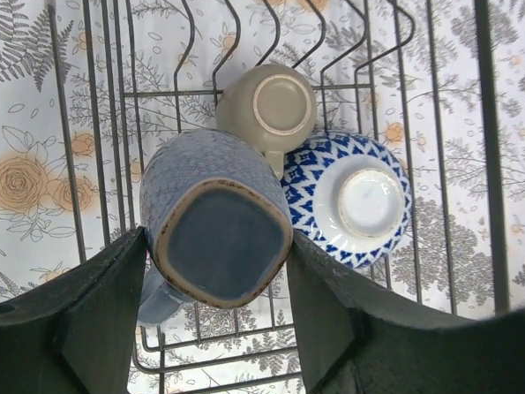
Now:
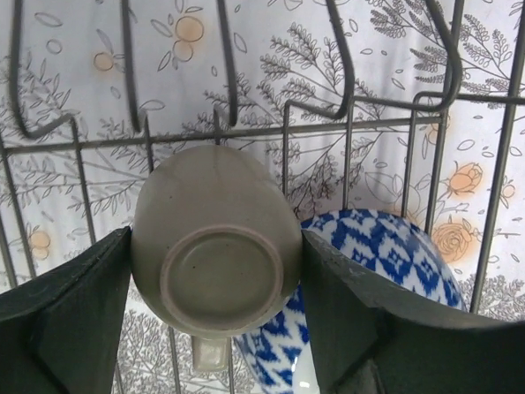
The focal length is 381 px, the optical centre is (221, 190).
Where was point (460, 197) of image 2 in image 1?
[394, 144]
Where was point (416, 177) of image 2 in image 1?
[365, 130]
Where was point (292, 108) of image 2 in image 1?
hidden
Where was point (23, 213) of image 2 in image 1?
[128, 149]
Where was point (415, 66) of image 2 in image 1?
[352, 66]
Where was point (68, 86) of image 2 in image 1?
[162, 71]
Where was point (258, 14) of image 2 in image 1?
[266, 37]
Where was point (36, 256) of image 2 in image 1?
[132, 180]
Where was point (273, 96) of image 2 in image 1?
hidden
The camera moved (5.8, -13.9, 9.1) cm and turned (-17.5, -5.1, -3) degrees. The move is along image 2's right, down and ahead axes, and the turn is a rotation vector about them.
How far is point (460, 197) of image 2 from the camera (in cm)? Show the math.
Same point in image 1: (394, 144)
Lens distortion: small
Corrected for the turn = (394, 144) rotated by (17.5, 5.1, 3) degrees = (461, 23)
Shift in y = 23 - 197 = -174 px
Pixels from centre = 23 - 190 = -167 px
Depth = (focal length × move down - pixels from centre × move ahead) / shift = (381 × (-13.9) - (-167) × 9.1) / (-174) = (-5295.9 - (-1519.7)) / (-174) = -3776.2 / (-174) = 21.7 cm
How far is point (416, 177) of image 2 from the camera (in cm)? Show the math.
Same point in image 1: (365, 130)
Lens distortion: small
Corrected for the turn = (365, 130) rotated by (17.5, 5.1, 3) degrees = (430, 5)
Shift in y = 5 - 177 = -172 px
Pixels from centre = 5 - 190 = -185 px
Depth = (focal length × move down - pixels from centre × move ahead) / shift = (381 × (-13.9) - (-185) × 9.1) / (-172) = (-5295.9 - (-1683.5)) / (-172) = -3612.4 / (-172) = 21.0 cm
